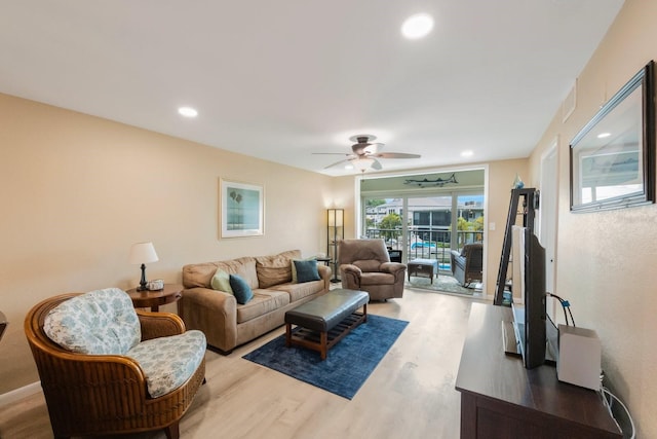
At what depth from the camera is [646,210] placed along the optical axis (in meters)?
1.00

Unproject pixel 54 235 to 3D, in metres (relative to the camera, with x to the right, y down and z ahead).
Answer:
(-2.37, 0.14, 2.33)

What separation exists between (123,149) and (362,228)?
205 inches

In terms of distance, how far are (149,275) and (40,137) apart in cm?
155

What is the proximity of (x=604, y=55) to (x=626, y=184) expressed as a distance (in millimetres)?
863

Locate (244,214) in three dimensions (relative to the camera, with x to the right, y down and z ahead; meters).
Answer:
(-1.28, -0.08, 4.13)

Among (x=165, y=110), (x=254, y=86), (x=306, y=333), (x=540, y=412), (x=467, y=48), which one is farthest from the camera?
(x=306, y=333)

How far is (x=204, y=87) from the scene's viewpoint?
6.68ft

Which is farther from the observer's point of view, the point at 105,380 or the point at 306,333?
the point at 306,333

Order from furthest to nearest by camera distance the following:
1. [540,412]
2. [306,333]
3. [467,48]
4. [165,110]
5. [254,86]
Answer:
[306,333]
[165,110]
[254,86]
[467,48]
[540,412]

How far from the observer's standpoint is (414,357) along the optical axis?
271 cm

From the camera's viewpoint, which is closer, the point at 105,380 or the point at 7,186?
the point at 105,380

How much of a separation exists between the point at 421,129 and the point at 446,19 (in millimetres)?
1695

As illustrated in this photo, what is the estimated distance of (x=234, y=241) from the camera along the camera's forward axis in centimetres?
400

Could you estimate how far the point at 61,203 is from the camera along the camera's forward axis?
2.36m

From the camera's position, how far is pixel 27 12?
1.29 metres

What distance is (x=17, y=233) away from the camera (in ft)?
7.05

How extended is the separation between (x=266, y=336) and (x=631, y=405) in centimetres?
301

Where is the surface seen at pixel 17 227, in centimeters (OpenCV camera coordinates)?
(-248, 7, 215)

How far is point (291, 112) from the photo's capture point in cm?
250

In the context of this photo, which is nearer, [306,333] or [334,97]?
[334,97]

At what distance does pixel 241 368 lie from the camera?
254 centimetres

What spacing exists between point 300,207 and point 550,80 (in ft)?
13.4
